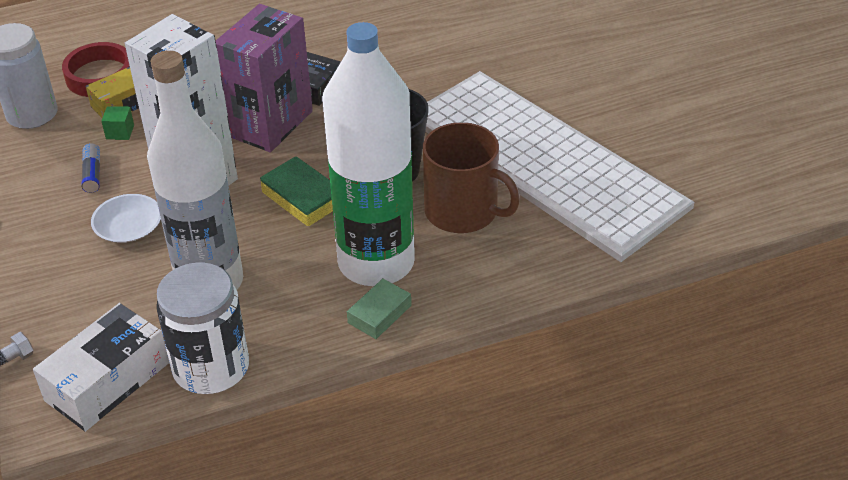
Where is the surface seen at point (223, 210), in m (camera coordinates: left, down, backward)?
(0.210, -0.031, -1.306)

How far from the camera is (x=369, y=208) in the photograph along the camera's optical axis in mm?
1307

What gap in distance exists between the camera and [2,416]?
1.267 metres

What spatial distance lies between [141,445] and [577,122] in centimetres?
68.6

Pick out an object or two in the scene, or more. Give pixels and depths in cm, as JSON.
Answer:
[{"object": "mug", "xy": [464, 189], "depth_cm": 140.1}]

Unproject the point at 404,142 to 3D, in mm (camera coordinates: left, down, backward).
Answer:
(20, -100, -1273)

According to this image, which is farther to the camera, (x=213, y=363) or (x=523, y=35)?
(x=523, y=35)

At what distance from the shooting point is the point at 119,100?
159.9 cm

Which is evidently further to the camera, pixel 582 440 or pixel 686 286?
pixel 686 286

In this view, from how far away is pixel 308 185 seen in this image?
1475mm

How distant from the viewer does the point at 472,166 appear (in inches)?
58.38

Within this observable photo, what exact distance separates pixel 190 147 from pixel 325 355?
262mm

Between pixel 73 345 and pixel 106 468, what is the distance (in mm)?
1034

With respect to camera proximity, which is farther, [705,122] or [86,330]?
[705,122]

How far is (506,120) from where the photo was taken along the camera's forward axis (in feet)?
5.152

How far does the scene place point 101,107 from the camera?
1593 millimetres

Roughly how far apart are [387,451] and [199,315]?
1101 millimetres

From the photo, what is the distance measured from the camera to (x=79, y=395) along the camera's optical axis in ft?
3.996
